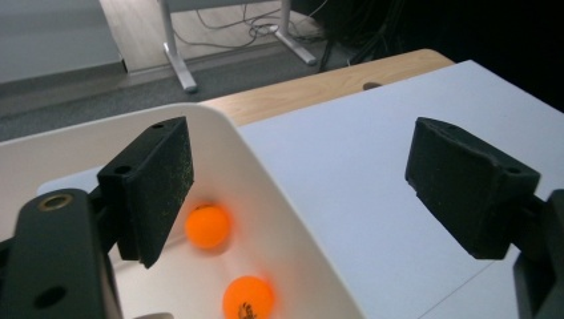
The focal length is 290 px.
The distance between the lens and the orange ball at [206, 226] is 0.267 meters.
For the orange ball at [206, 226], the width is 0.041 meters.
